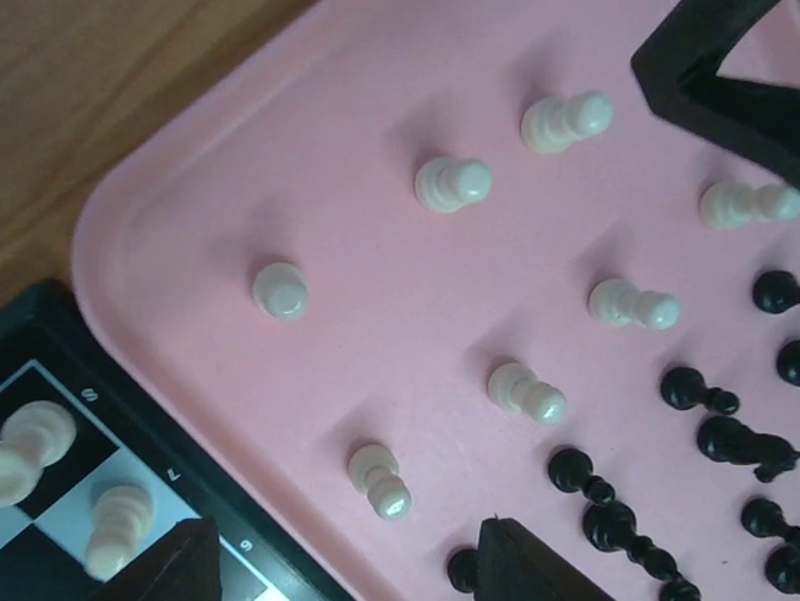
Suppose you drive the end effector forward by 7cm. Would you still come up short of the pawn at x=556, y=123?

Yes

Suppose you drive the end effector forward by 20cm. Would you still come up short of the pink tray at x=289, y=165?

No

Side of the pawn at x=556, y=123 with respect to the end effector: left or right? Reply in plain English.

The pawn at x=556, y=123 lies to the gripper's right.

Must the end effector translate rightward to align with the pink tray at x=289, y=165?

No

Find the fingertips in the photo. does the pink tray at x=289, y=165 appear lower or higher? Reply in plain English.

In the photo, the pink tray at x=289, y=165 appears higher than the fingertips.

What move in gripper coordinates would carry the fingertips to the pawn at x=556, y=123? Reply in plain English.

It's 5.8cm right, 6.3cm up and 10.0cm forward in the gripper's frame.

